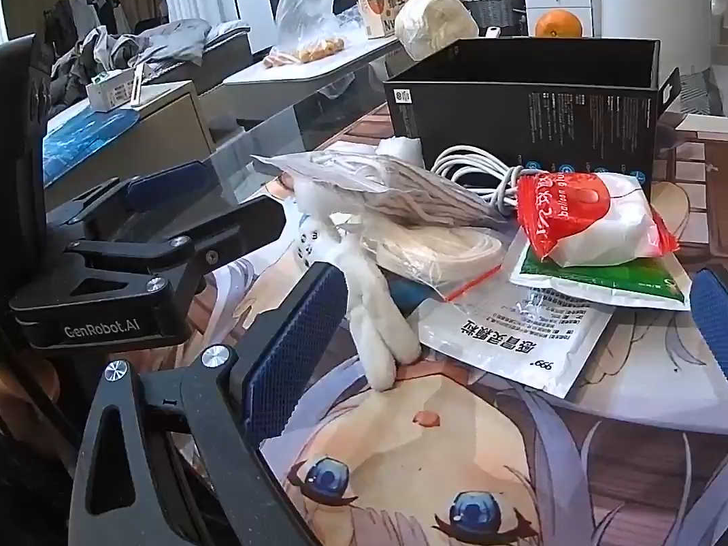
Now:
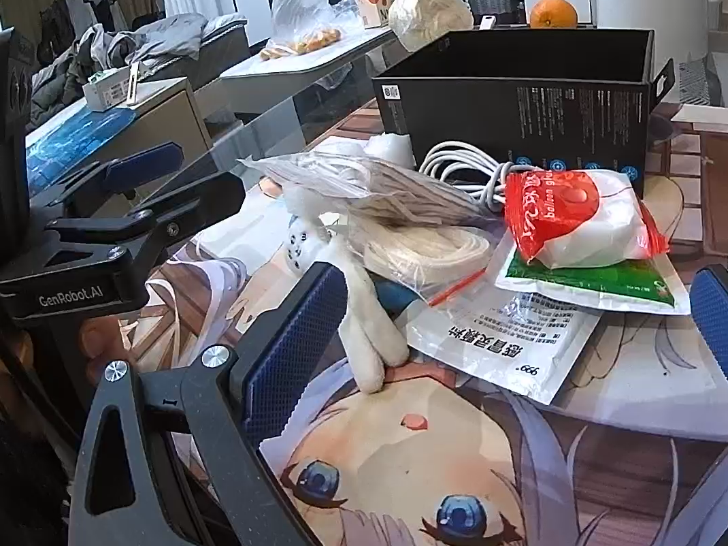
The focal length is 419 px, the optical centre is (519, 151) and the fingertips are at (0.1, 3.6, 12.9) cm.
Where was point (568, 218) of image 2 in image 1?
[581, 217]
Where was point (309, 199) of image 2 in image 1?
[321, 198]
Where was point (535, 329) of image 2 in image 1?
[548, 326]
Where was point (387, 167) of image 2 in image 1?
[403, 166]
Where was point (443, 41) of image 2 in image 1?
[452, 48]
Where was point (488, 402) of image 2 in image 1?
[501, 399]
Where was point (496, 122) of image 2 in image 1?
[506, 127]
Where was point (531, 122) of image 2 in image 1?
[541, 127]
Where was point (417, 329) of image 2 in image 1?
[429, 327]
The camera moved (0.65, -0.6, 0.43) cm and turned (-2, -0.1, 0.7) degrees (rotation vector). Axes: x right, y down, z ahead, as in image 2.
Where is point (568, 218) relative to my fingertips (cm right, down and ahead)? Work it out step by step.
In image 1: (581, 217)
Lens distortion: small
Without the rotation = (581, 217) rotated by (2, 0.1, -0.7) degrees = (582, 201)
Parallax in y = 201 - 218 = -17 px
Pixels from centre = 201 - 151 = 50 px
Depth = (focal length × move down - pixels from centre × move ahead) / parallax = (419 × (-0.6) - 50 × 0.43) / (-17) = (-251.4 - 21.5) / (-17) = -272.9 / (-17) = 16.1 cm
Right of the camera = (x - centre x) × depth / focal length = (568 - 519) × 16.1 / 419 = 1.9 cm
Down from the camera = (y - centre y) × depth / focal length = (218 - 151) × 16.1 / 419 = 2.6 cm
Offset = (right, down, depth) - fingertips = (1.9, 2.6, 16.1) - (0.1, 3.6, 12.9) = (1.8, -1.0, 3.2) cm
Between the fingers? no
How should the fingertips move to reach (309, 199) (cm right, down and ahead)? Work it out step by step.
In image 1: (321, 198)
Lens distortion: too large to triangulate
Depth ≈ 19.4 cm
Right of the camera ≈ -10.8 cm
Down from the camera ≈ 2.5 cm
Offset = (right, down, depth) - fingertips = (-10.8, 2.5, 19.4) - (0.1, 3.6, 12.9) = (-10.9, -1.1, 6.5) cm
Between the fingers? no
